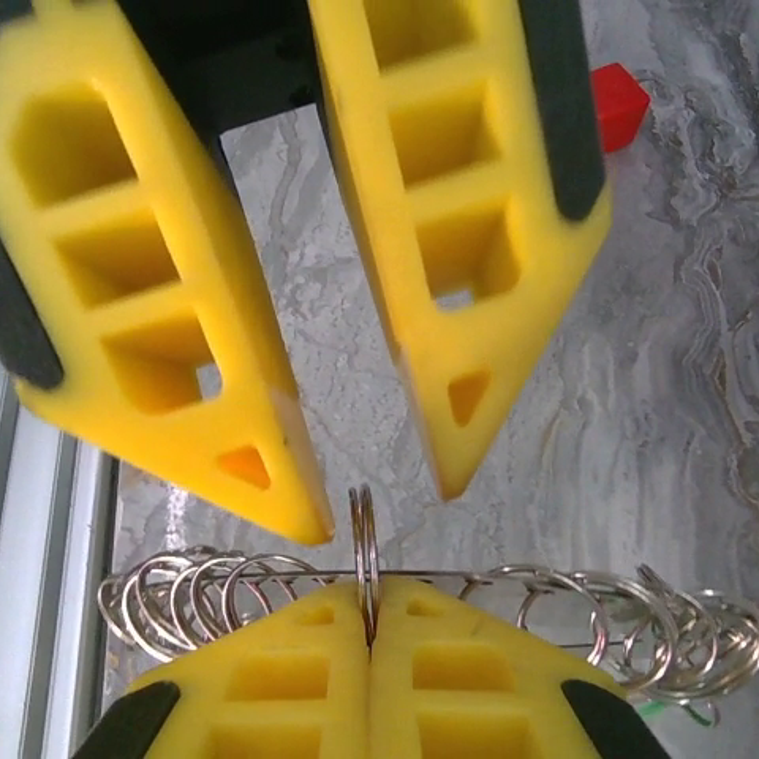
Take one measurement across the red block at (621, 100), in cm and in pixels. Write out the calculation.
Actual size ≈ 3.8 cm
Edges: (615, 63), (629, 142)
Size in pixels = √((629 - 615)² + (142 - 63)²) = 80 px
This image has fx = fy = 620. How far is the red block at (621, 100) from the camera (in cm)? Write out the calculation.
Depth = focal length · actual size / size in pixels = 620 · 3.8 / 80 = 29.4 cm
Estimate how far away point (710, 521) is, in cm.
24.0
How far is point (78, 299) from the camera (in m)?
0.064
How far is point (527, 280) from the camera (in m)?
0.068
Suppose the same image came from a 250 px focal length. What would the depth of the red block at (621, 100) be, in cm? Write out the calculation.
Depth = focal length · actual size / size in pixels = 250 · 3.8 / 80 = 11.9 cm
